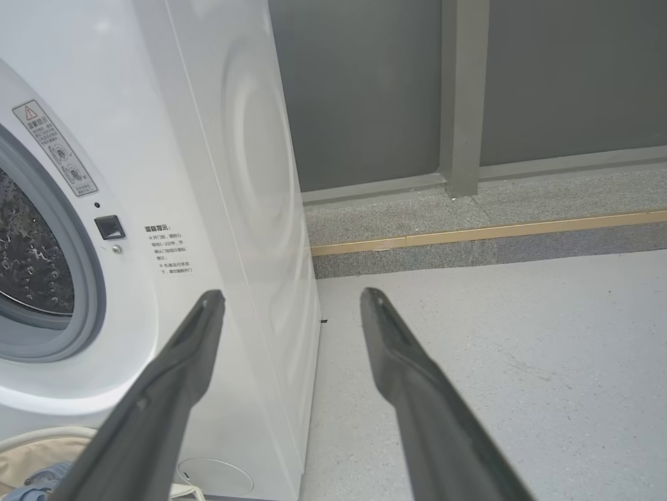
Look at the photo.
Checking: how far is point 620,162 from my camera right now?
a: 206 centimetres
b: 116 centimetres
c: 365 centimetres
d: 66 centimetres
b
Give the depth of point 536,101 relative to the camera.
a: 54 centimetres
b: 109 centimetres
b
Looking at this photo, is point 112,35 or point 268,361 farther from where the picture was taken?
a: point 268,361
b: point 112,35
a
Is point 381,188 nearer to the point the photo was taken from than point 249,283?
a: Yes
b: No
b
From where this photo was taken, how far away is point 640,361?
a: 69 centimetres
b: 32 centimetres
a
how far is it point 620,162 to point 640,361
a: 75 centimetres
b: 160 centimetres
a
